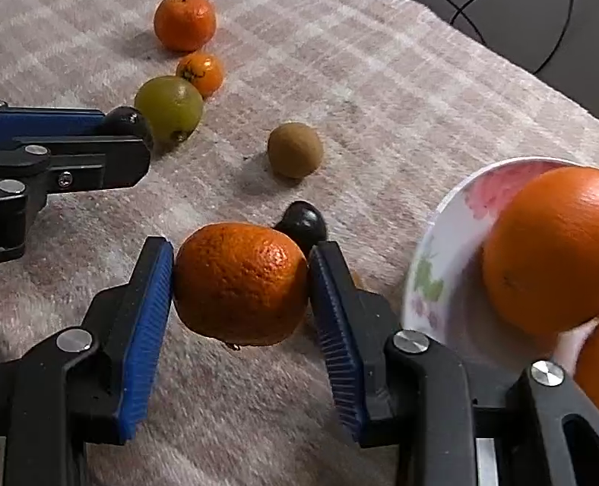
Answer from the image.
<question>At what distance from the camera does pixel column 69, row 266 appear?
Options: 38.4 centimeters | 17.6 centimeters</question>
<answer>17.6 centimeters</answer>
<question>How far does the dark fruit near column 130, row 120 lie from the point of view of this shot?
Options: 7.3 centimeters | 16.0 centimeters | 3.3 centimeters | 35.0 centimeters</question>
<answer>16.0 centimeters</answer>
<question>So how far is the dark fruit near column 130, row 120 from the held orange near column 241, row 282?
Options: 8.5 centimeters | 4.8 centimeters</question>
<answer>8.5 centimeters</answer>
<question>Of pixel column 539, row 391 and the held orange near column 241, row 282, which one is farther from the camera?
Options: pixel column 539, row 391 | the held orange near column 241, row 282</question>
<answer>the held orange near column 241, row 282</answer>
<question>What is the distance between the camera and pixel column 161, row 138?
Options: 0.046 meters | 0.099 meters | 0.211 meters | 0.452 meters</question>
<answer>0.211 meters</answer>
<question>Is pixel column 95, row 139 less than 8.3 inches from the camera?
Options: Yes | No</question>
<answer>Yes</answer>
